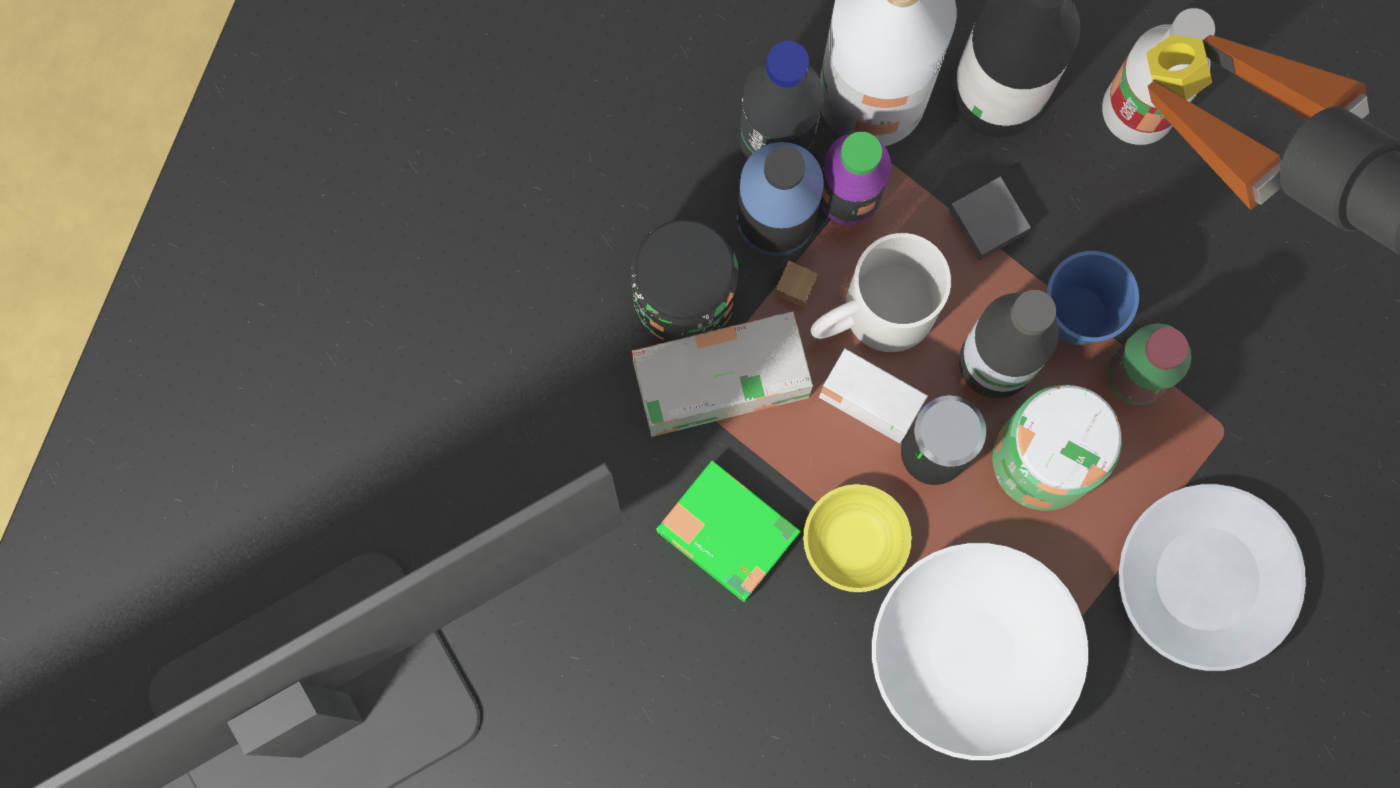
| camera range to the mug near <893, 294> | 2.12 m |
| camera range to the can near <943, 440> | 1.97 m |
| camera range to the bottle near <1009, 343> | 1.94 m |
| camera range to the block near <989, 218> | 2.11 m |
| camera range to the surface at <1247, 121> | 2.15 m |
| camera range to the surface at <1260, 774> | 2.07 m |
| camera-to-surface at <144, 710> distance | 2.07 m |
